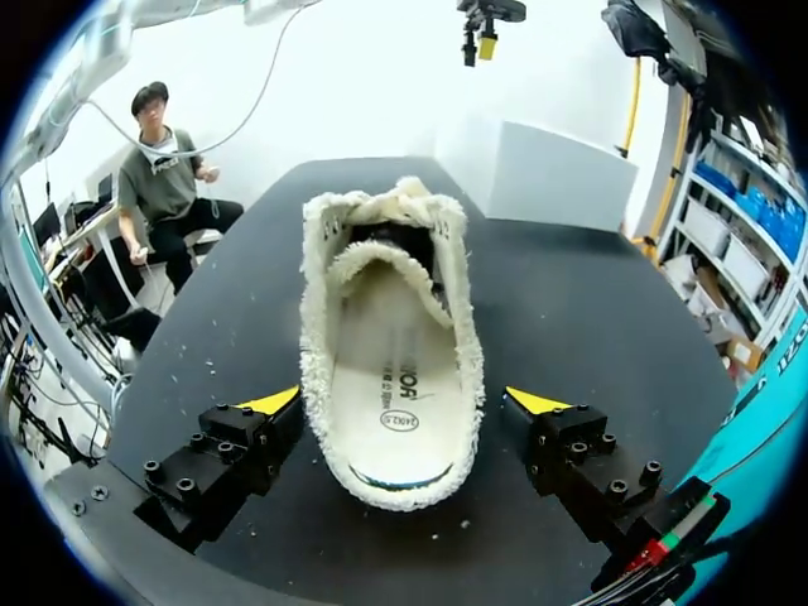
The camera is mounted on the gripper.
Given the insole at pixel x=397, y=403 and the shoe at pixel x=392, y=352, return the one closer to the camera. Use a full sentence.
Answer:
Checking the insole at pixel x=397, y=403 against the shoe at pixel x=392, y=352, the one with less depth is the insole.
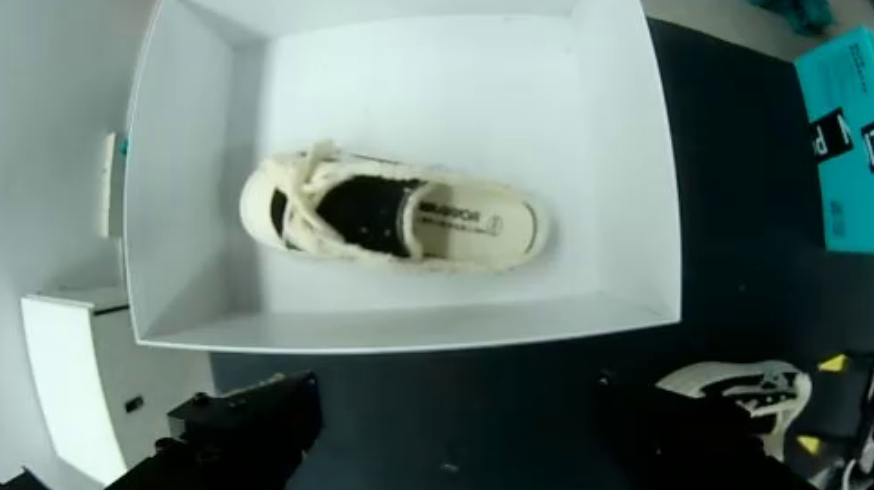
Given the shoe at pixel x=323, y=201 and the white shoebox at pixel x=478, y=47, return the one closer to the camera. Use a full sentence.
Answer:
Checking the shoe at pixel x=323, y=201 against the white shoebox at pixel x=478, y=47, the one with less depth is the shoe.
